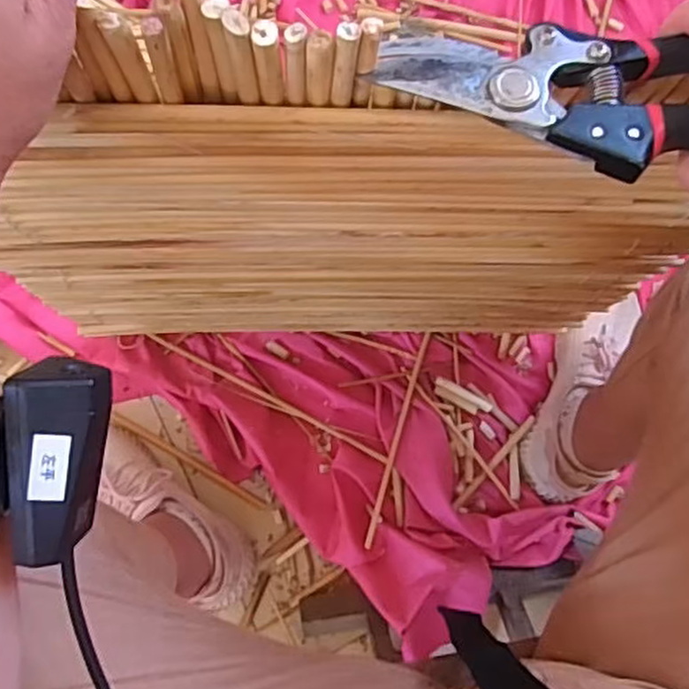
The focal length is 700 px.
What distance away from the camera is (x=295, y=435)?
2.394ft

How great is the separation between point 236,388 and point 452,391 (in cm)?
22.8

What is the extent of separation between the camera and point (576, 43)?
27.8 cm

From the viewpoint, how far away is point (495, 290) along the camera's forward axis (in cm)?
57.4

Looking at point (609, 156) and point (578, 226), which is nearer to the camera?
point (609, 156)

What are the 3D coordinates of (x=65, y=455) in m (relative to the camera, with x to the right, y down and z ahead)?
(-0.097, 0.038, 0.245)

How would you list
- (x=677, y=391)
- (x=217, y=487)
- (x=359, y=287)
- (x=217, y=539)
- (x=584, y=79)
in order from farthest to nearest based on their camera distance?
(x=217, y=487)
(x=217, y=539)
(x=359, y=287)
(x=677, y=391)
(x=584, y=79)

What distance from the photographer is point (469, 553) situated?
700mm

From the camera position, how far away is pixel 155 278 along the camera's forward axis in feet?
1.68

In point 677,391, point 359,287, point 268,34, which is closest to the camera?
point 268,34

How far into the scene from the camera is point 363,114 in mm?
297

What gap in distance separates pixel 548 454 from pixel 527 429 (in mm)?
46

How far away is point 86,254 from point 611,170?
1.075 ft

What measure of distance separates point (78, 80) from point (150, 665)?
0.887 feet

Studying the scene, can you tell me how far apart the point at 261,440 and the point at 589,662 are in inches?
14.42

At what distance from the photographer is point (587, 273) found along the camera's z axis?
0.54 meters

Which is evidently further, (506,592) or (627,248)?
(506,592)

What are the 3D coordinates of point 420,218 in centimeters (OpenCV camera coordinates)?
(4.6, -7.7, 41.9)

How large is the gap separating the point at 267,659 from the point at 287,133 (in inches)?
11.33

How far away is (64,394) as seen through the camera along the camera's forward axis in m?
0.24

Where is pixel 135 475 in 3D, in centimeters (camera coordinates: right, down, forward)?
(-20.2, 12.5, 68.6)

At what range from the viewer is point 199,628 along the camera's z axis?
39.1cm

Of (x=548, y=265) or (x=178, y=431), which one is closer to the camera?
(x=548, y=265)
